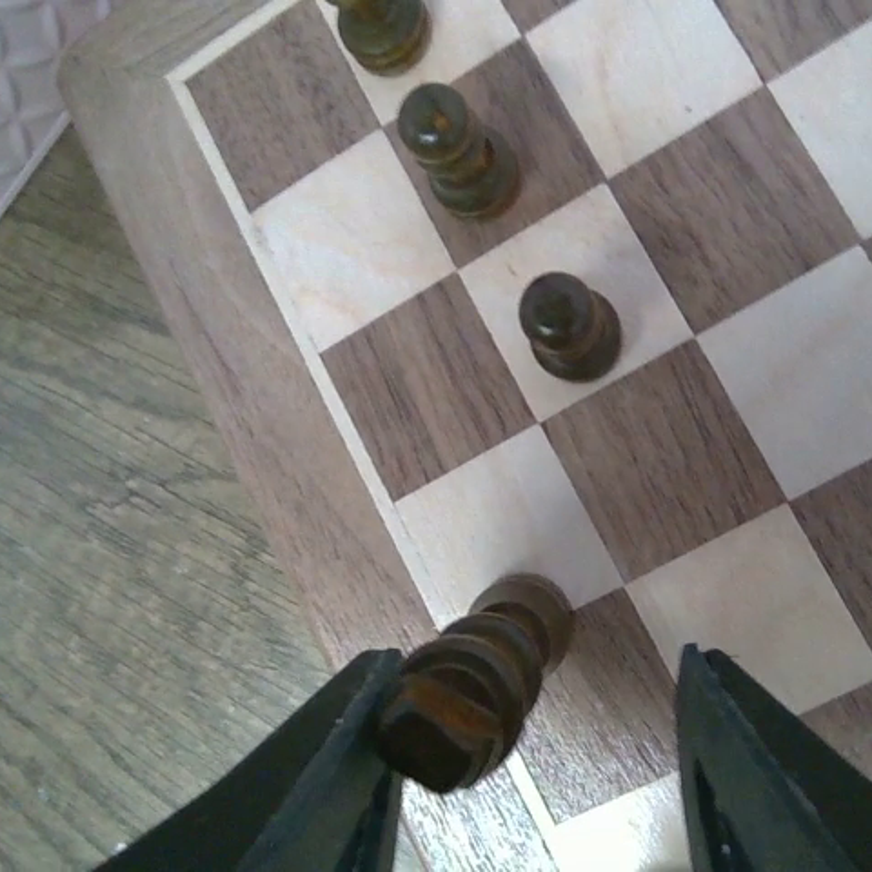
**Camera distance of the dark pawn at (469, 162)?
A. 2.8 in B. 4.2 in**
B

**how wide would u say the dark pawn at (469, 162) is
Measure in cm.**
1.1 cm.

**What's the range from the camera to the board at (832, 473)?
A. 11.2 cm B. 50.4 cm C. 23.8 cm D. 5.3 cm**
A

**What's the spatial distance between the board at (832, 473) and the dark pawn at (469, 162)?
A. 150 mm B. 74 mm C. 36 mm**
B

